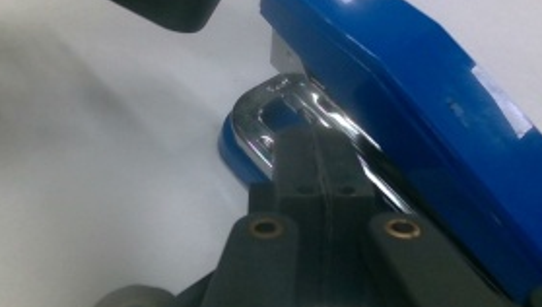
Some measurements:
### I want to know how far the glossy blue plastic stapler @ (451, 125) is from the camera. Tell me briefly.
Looks like 8.6 cm.

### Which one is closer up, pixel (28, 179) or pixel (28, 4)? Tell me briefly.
Going with pixel (28, 179).

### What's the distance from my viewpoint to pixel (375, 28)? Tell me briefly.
9.4 cm from the camera.

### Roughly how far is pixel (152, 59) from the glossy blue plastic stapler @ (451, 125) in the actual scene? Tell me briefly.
Somewhere around 12.7 cm.

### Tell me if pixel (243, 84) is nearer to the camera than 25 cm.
yes

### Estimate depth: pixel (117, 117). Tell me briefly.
It's 15.3 cm away.

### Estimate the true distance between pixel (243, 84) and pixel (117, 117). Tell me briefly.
About 4.9 cm apart.

